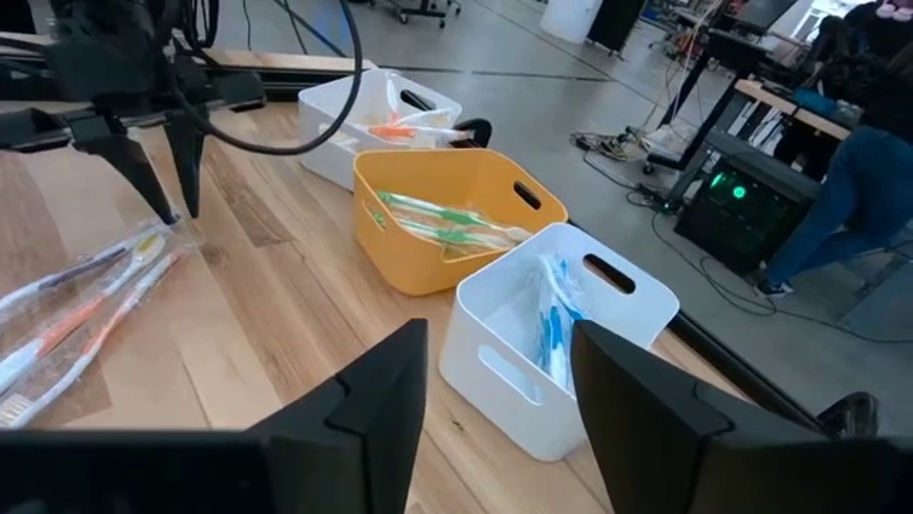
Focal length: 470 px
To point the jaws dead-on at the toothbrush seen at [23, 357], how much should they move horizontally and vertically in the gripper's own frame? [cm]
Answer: Go 27.8 cm to the left and 10.1 cm down.
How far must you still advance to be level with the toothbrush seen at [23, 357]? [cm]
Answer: Around 14.7 cm to go.
